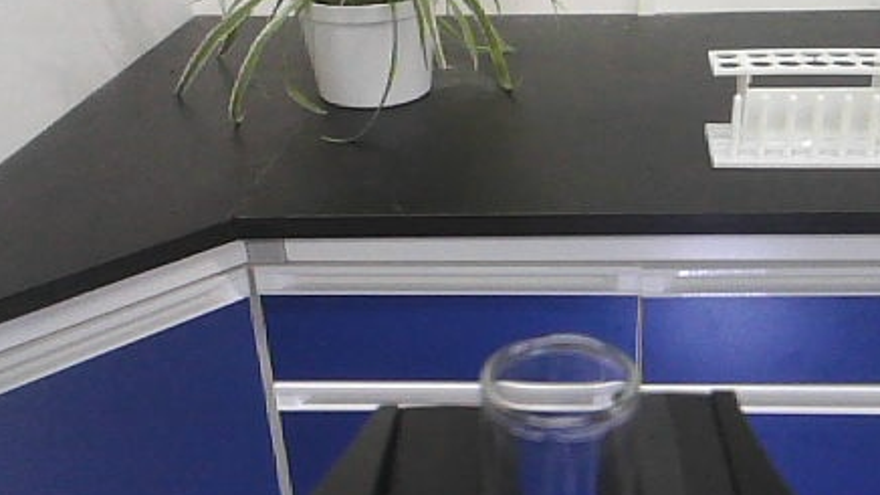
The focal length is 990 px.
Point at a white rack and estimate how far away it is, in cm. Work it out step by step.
Pixel: (782, 124)
Opposite edges: (820, 49), (820, 166)
Size in pixels = 166 - 49 = 117 px
Actual size ≈ 12.0 cm
Distance = focal length × actual size / size in pixels = 990 × 12.0 / 117 = 101.5 cm
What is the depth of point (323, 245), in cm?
96.1
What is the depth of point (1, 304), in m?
0.81
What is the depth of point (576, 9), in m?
1.57
